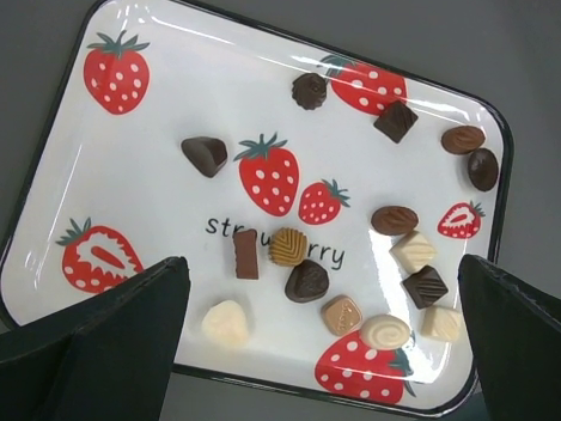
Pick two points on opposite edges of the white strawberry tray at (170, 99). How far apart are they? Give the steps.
Real span ≈ 26.3 cm
Edges: (221, 377), (311, 42)
Span in pixels = √((311 − 221)² + (377 − 42)²) = 347 px
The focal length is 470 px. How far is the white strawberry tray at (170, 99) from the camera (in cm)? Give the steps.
Distance from the camera = focal length × real span ÷ span in pixels = 470 × 26.3 ÷ 347 = 35.6 cm
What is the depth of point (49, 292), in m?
0.31
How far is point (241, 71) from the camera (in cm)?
36.7
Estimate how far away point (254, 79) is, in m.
0.37
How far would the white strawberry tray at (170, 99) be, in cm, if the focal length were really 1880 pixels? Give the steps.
Distance from the camera = focal length × real span ÷ span in pixels = 1880 × 26.3 ÷ 347 = 142.5 cm
